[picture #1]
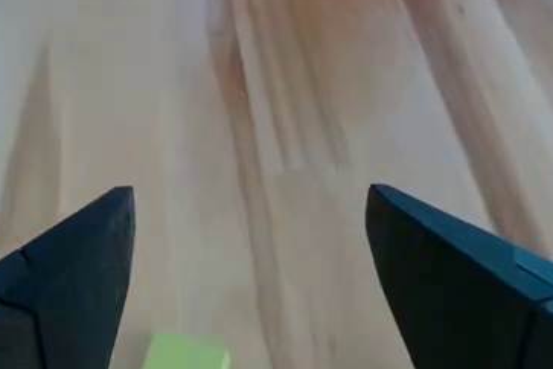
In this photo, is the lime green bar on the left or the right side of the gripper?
left

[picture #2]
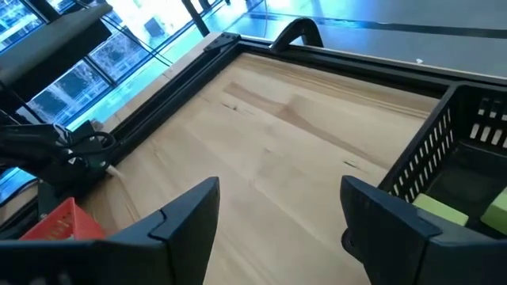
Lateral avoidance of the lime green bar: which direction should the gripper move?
left

